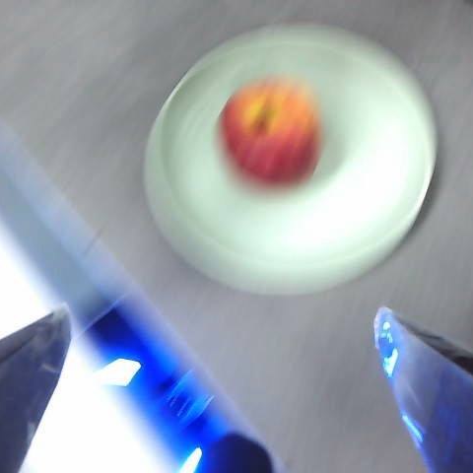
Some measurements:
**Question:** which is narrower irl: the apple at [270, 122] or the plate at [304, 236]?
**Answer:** The apple.

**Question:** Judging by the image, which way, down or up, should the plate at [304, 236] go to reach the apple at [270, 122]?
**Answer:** Up.

